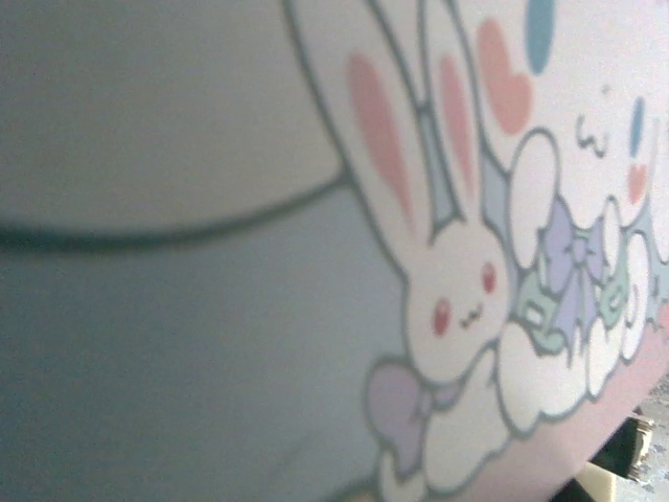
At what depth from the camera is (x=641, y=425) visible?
163 mm

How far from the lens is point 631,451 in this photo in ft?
0.520

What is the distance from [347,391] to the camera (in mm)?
36
